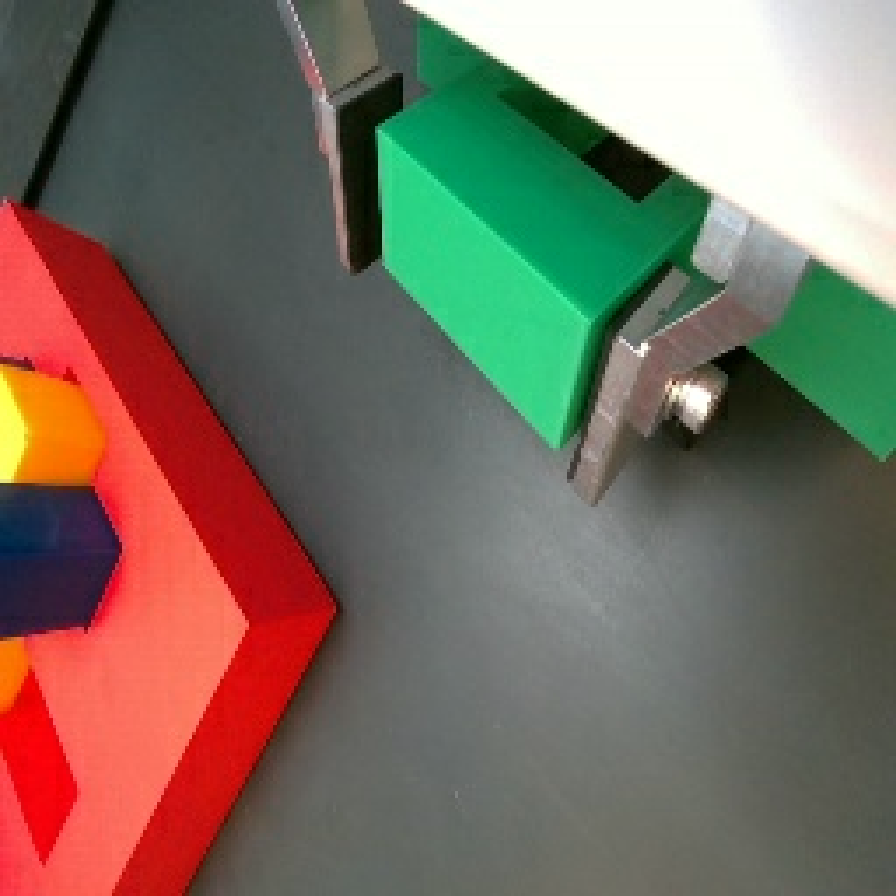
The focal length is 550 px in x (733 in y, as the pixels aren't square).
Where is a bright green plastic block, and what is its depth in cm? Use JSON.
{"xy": [491, 218], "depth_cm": 11.0}
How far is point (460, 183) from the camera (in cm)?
11.5
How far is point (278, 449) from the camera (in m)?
0.25
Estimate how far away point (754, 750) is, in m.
0.16
